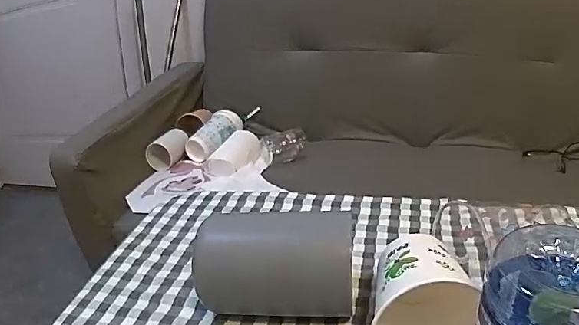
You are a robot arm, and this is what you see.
Determine the length of the grey cylinder. Use inches. No need to be exact. Leave out the unit.
Answer: 4
Does the grey cylinder surpass 4.1 in in width? Return a boolean.
Answer: false
The grey cylinder and the paper cup @ column 163, row 150: which is further from the camera?
Answer: paper cup
depth of the white cup @ column 239, row 150
Use inches. No need to be exact. Leave out the unit.
Answer: 40
